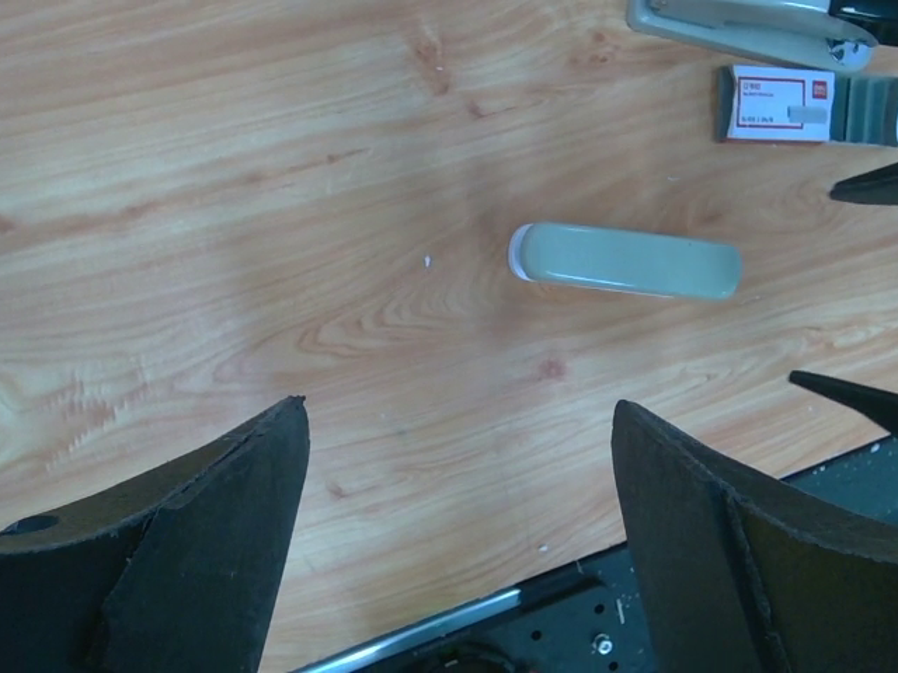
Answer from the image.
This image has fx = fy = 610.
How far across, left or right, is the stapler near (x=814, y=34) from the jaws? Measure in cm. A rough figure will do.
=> right 19
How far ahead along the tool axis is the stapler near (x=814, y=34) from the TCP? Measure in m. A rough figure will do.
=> 0.25
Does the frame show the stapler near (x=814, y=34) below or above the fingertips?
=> above
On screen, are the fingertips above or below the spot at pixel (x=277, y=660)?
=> above
